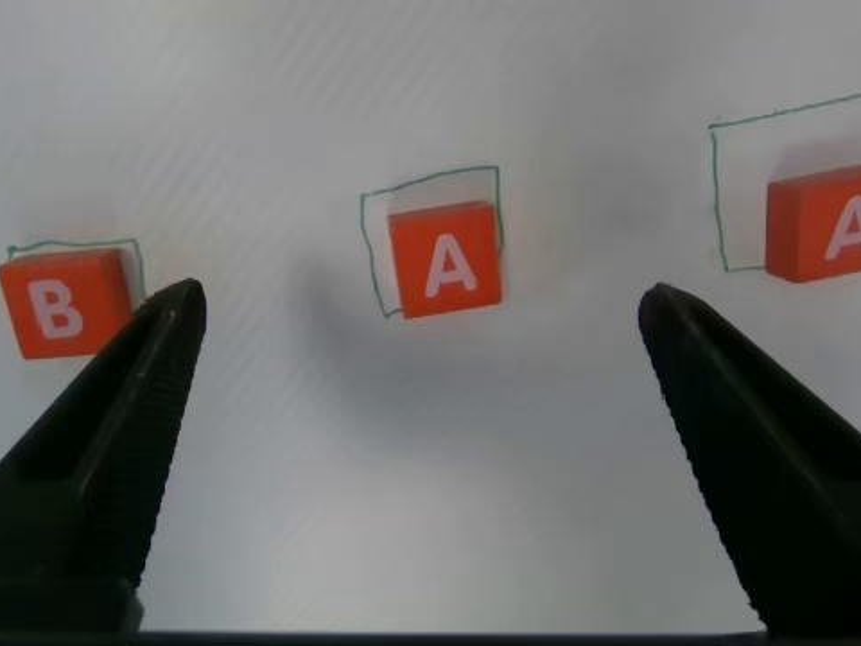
For the tile, the width is 2.9 cm.
In camera coordinates, the tile has a depth of 16.7 cm.
